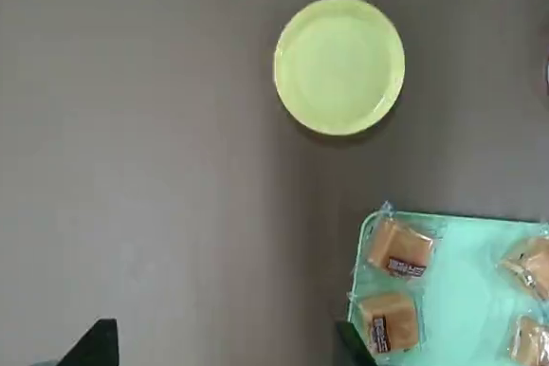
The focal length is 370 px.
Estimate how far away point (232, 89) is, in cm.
52.7
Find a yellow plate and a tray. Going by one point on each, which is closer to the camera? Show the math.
Yellow plate: at (338, 64), depth ≈ 52.4 cm
Tray: at (459, 302), depth ≈ 58.5 cm
Compare the depths: 52.4 < 58.5
Closer: yellow plate
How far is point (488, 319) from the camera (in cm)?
59.0
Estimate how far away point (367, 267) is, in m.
0.571
